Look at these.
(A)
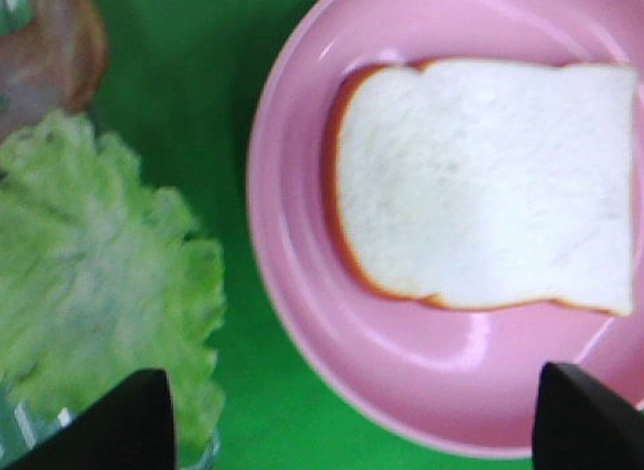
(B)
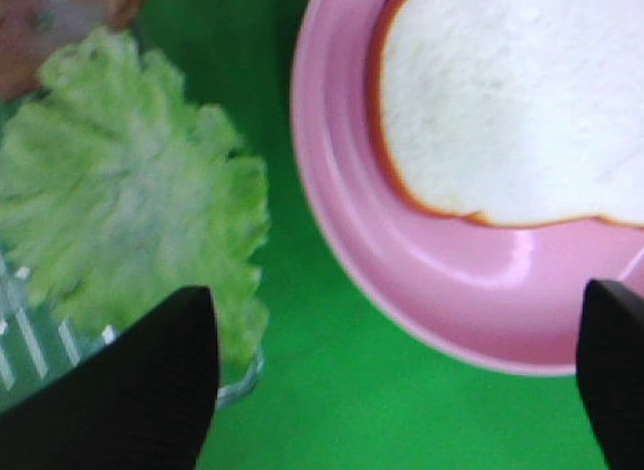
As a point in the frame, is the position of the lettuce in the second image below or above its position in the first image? above
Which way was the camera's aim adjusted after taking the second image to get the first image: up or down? up
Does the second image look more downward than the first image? yes
